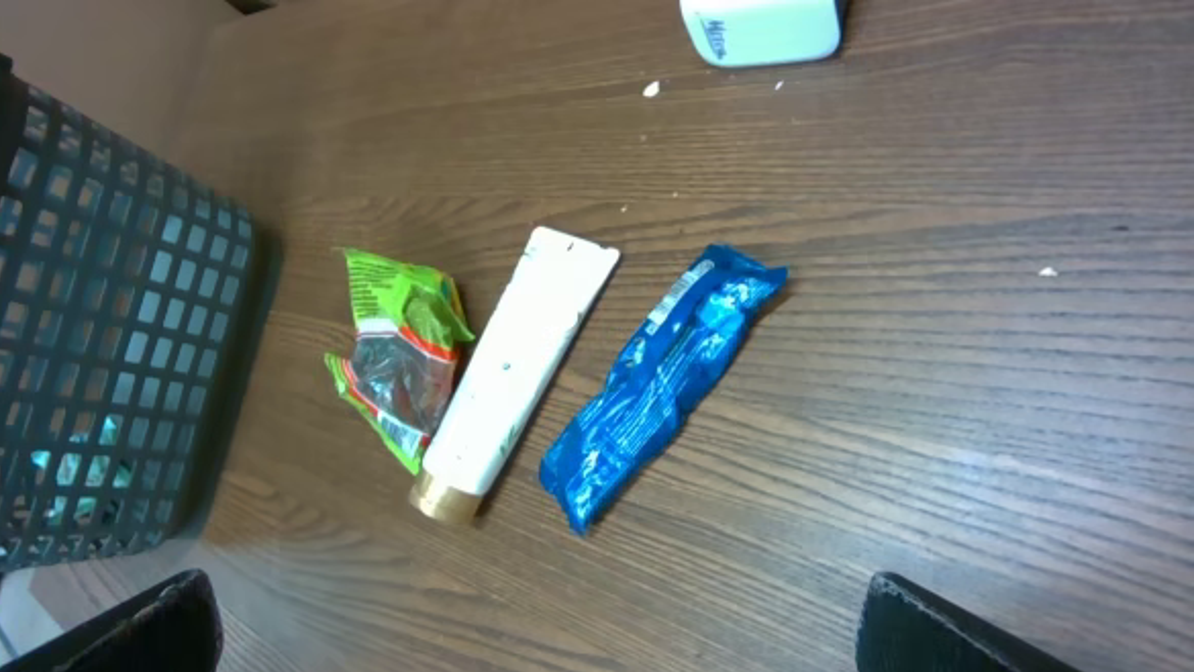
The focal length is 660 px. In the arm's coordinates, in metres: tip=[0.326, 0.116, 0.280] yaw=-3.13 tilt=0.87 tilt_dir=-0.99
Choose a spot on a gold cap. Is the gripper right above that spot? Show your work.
Gold cap: pixel (443, 501)
Spot straight below the gripper: (851, 566)
Gap right in the image: about -0.240 m
Gap up in the image: about 0.038 m
Image right, in the arm's axes = (cos(yaw), sin(yaw)) = (cos(-3.13), sin(-3.13)) = (-1.000, -0.012)
Image up, in the arm's axes = (-sin(yaw), cos(yaw)) = (0.012, -1.000)
Move = gap right * image right + gap up * image up = -0.240 * (-1.000, -0.012) + 0.038 * (0.012, -1.000) = (0.240, -0.035) m
Goal = tip + move = (0.326, 0.116) + (0.240, -0.035) = (0.566, 0.081) m
Distance to move = sqrt(0.240^2 + (-0.035)^2) = 0.243 m
Lined up (within 0.02 m)? 0.243 >= 0.02, so no
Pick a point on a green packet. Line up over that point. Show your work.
Green packet: pixel (392, 378)
Spot straight below the gripper: (851, 566)
Gap right in the image: about -0.297 m
Gap up in the image: about 0.129 m
Image right, in the arm's axes = (cos(yaw), sin(yaw)) = (cos(-3.13), sin(-3.13)) = (-1.000, -0.012)
Image up, in the arm's axes = (-sin(yaw), cos(yaw)) = (0.012, -1.000)
Move = gap right * image right + gap up * image up = -0.297 * (-1.000, -0.012) + 0.129 * (0.012, -1.000) = (0.299, -0.125) m
Goal = tip + move = (0.326, 0.116) + (0.299, -0.125) = (0.625, -0.009) m
Distance to move = sqrt(0.299^2 + (-0.125)^2) = 0.324 m
Lined up already (within 0.02 m)? 0.324 >= 0.02, so no
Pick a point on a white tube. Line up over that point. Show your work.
White tube: pixel (566, 264)
Spot straight below the gripper: (851, 566)
Gap right in the image: about -0.158 m
Gap up in the image: about 0.197 m
Image right, in the arm's axes = (cos(yaw), sin(yaw)) = (cos(-3.13), sin(-3.13)) = (-1.000, -0.012)
Image up, in the arm's axes = (-sin(yaw), cos(yaw)) = (0.012, -1.000)
Move = gap right * image right + gap up * image up = -0.158 * (-1.000, -0.012) + 0.197 * (0.012, -1.000) = (0.160, -0.195) m
Goal = tip + move = (0.326, 0.116) + (0.160, -0.195) = (0.486, -0.079) m
Distance to move = sqrt(0.160^2 + (-0.195)^2) = 0.252 m
Lined up already (within 0.02 m)? 0.252 >= 0.02, so no
